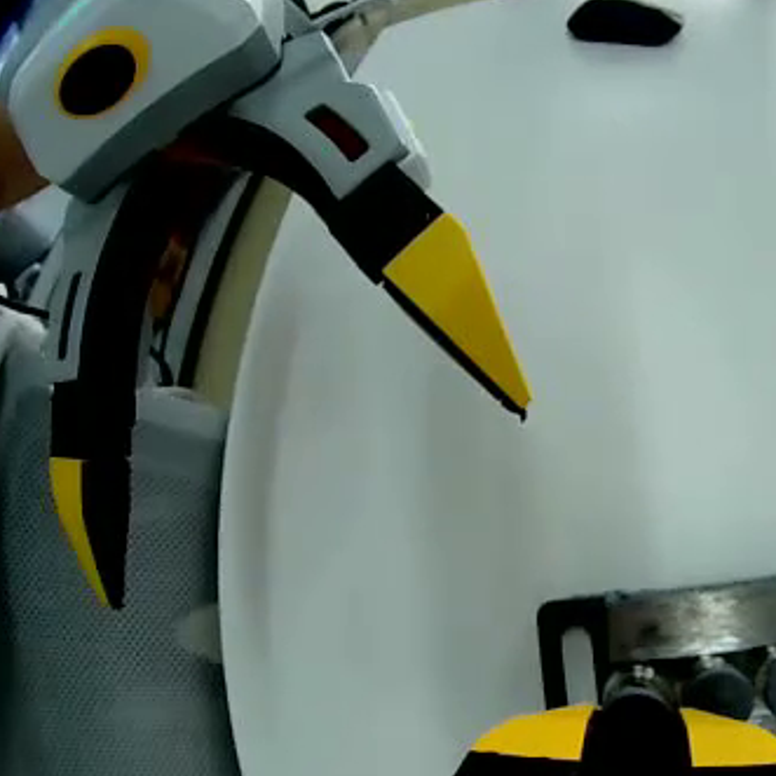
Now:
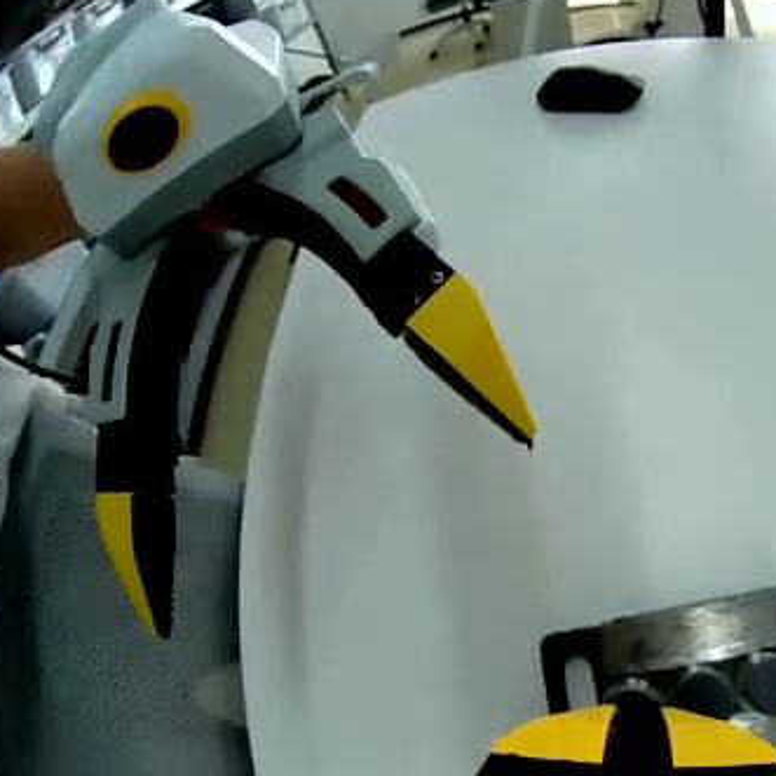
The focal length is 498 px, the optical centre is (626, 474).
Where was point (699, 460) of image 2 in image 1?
[720, 424]
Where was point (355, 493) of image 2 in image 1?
[343, 437]
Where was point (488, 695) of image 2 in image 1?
[479, 664]
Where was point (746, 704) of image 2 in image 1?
[763, 703]
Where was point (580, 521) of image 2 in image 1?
[587, 481]
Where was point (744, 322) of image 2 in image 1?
out of view
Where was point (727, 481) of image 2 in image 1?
[749, 450]
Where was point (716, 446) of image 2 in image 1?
[739, 410]
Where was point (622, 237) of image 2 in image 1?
[649, 177]
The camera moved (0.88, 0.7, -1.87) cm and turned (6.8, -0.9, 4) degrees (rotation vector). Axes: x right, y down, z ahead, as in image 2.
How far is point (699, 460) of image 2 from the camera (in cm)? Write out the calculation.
Same point in image 1: (720, 424)
Lens distortion: small
With the camera's turn undone = (720, 424) rotated by (-6.8, 0.9, -4) degrees = (726, 476)
Shift in x = 726 - 699 = 27 px
Pixels from centre = 726 - 626 = 100 px
Depth = (focal length * move right - pixels from centre * move ahead) / shift = (498 * 0.88 - 100 * (-1.87)) / 27 = (438.24 - (-187)) / 27 = 625.24 / 27 = 23.2 cm
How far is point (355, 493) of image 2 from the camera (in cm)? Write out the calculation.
Same point in image 1: (343, 437)
Lens distortion: too large to triangulate
Depth by eye ≈ 23.3 cm
